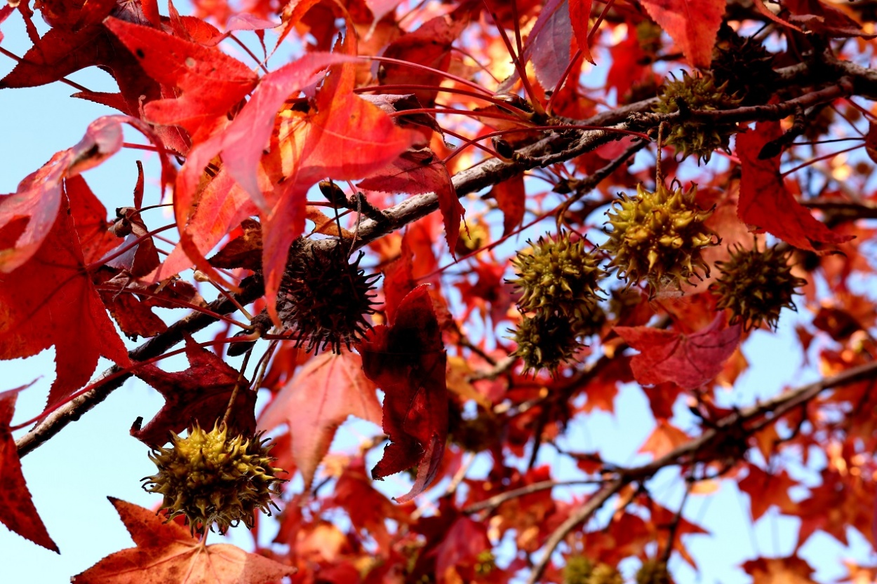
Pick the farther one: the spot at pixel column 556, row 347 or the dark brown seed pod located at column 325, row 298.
spot at pixel column 556, row 347
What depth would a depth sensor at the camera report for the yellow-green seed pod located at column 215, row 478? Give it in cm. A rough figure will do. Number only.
25
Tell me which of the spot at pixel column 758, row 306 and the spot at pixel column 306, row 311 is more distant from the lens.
spot at pixel column 758, row 306
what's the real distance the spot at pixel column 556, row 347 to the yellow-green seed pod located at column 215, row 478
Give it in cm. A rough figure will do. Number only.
11
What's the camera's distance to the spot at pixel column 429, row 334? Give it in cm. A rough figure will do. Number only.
29
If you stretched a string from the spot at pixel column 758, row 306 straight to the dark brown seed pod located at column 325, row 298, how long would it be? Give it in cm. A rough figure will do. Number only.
14
